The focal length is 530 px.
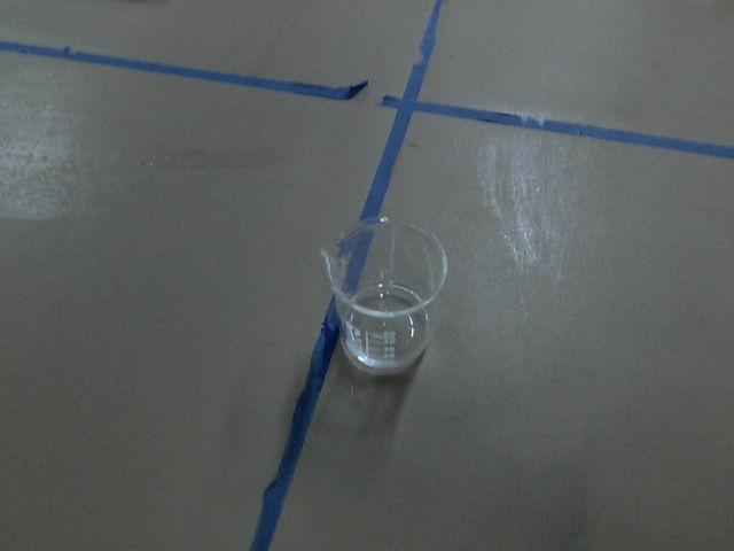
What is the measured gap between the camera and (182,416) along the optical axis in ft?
0.810

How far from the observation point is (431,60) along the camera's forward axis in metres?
0.385

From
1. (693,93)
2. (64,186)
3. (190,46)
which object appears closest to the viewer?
(64,186)

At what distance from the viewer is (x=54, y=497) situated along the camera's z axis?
0.228 meters

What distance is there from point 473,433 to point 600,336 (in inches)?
3.27

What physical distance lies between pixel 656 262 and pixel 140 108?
0.340 meters

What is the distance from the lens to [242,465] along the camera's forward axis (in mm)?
234

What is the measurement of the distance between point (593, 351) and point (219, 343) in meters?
0.185

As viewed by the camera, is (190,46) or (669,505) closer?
(669,505)

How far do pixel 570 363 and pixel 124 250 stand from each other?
246mm

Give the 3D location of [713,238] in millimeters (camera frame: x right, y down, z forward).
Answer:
(192, -20, 295)

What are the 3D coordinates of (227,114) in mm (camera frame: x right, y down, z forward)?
(-95, -108, 359)

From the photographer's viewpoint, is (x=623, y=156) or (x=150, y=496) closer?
(x=150, y=496)

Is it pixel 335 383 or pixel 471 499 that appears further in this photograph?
pixel 335 383

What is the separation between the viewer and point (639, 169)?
323mm

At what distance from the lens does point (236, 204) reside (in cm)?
31.6

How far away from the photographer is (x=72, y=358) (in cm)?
26.4

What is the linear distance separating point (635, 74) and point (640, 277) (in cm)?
17.3

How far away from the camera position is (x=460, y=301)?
27.6cm

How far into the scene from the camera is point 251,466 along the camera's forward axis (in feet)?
0.766

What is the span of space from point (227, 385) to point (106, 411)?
0.187 feet

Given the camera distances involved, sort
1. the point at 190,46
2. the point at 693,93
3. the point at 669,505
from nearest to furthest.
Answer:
the point at 669,505
the point at 693,93
the point at 190,46

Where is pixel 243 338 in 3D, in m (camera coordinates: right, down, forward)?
(-0.063, 0.032, 0.268)
